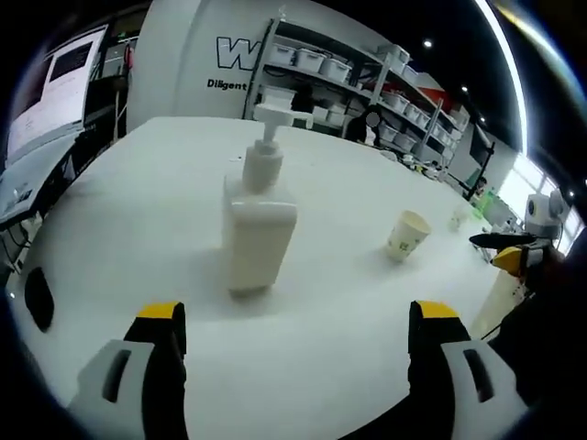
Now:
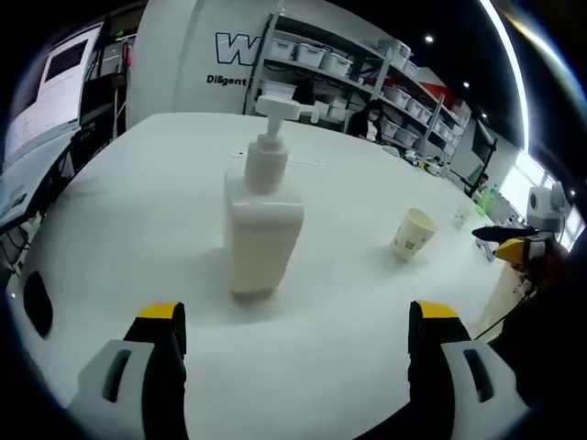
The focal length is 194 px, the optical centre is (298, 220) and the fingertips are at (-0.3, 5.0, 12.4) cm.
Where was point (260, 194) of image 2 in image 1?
[257, 195]
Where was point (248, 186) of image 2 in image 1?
[245, 188]
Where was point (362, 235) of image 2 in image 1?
[357, 236]
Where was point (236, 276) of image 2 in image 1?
[233, 274]
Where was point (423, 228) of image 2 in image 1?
[416, 230]
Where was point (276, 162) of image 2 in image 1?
[272, 166]
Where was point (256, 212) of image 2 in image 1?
[253, 211]
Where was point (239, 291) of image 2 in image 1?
[236, 288]
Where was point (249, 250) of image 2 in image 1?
[247, 247]
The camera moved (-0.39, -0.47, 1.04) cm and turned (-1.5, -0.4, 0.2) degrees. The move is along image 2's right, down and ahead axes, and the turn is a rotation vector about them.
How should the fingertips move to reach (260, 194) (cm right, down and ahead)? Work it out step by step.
In image 1: (257, 195)
Lens distortion: small
Corrected for the turn = (257, 195) rotated by (1.5, 0.4, -0.2) degrees = (258, 190)
Parallax in y = 190 - 194 = -4 px, too small to triangulate
Depth by eye ≈ 14.7 cm
Right of the camera = (x - centre x) · depth / focal length = (260 - 298) · 14.7 / 194 = -2.9 cm
Down from the camera = (y - centre y) · depth / focal length = (194 - 220) · 14.7 / 194 = -2.0 cm
Offset = (right, down, depth) - fingertips = (-2.9, -2.0, 14.7) - (-0.3, 5.0, 12.4) = (-2.6, -7.0, 2.3) cm
Would closing now pinch that exact spot? no
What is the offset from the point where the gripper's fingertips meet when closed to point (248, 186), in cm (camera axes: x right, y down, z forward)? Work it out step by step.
In image 1: (245, 188)
Lens distortion: small
Corrected for the turn = (245, 188) rotated by (1.5, 0.4, -0.2) degrees = (246, 183)
Parallax in y = 183 - 186 = -3 px, too small to triangulate
Depth by eye ≈ 14.6 cm
Right of the camera = (x - centre x) · depth / focal length = (248 - 298) · 14.6 / 194 = -3.8 cm
Down from the camera = (y - centre y) · depth / focal length = (186 - 220) · 14.6 / 194 = -2.6 cm
Offset = (right, down, depth) - fingertips = (-3.8, -2.6, 14.6) - (-0.3, 5.0, 12.4) = (-3.5, -7.6, 2.2) cm
Would closing now pinch that exact spot? no
